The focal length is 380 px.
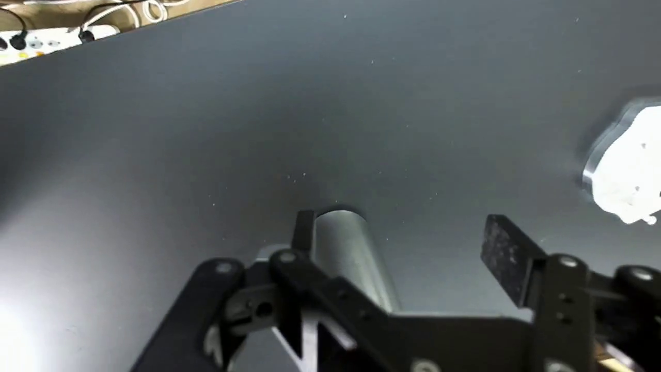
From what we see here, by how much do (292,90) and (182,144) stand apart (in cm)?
14.4

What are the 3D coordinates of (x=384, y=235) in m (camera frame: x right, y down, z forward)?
(0.076, 0.069, 0.550)

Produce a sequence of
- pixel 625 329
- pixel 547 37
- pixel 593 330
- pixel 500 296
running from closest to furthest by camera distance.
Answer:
pixel 593 330
pixel 625 329
pixel 547 37
pixel 500 296

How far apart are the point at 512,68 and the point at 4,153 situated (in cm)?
59.6

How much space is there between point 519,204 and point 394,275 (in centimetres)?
21.6

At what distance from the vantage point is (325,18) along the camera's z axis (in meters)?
0.413

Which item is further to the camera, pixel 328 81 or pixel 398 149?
pixel 398 149

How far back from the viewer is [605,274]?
0.671 meters

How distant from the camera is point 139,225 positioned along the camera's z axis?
0.476 metres

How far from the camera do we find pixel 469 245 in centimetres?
58.6

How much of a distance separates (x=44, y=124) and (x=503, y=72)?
53.4 cm

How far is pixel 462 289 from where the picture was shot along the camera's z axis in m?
0.625

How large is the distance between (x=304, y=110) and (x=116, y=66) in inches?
7.99

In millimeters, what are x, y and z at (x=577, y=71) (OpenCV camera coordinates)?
(318, -153, 494)

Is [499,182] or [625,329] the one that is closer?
[625,329]

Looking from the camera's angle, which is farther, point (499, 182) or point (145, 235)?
point (499, 182)

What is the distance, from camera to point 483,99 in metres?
0.487

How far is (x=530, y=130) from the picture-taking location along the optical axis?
0.518 meters

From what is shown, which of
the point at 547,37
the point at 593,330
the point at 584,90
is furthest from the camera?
the point at 584,90

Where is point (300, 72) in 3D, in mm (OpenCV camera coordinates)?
(-37, -132, 432)

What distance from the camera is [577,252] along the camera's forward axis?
2.083 feet

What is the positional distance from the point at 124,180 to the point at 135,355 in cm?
28.7

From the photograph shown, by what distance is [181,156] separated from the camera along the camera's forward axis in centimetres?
44.8
